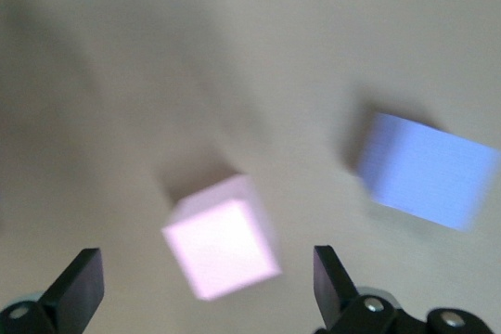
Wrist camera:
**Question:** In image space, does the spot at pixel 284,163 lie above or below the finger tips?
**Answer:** The spot at pixel 284,163 appears above the finger tips in the frame.

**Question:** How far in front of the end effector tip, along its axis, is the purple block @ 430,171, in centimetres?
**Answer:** That'd be 7.5 cm.

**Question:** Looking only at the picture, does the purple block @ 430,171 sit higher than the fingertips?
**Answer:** Yes.

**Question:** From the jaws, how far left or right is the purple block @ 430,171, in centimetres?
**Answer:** Close to 14.3 cm to the right.

